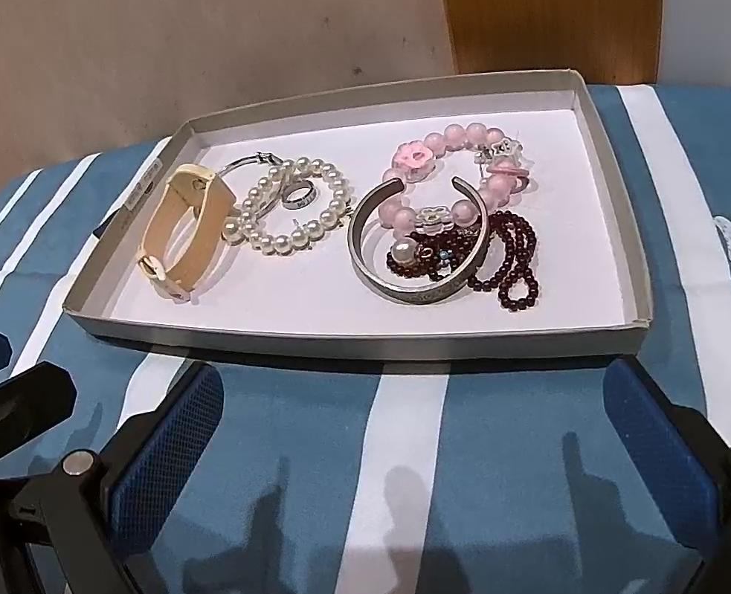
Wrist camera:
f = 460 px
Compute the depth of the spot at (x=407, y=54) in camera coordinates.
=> 0.33 meters
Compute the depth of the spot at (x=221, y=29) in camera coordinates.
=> 0.34 meters
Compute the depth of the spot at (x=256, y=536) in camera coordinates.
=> 0.16 meters
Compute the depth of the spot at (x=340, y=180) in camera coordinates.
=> 0.27 meters
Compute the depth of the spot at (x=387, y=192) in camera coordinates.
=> 0.24 meters
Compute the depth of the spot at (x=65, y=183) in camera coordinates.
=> 0.41 meters
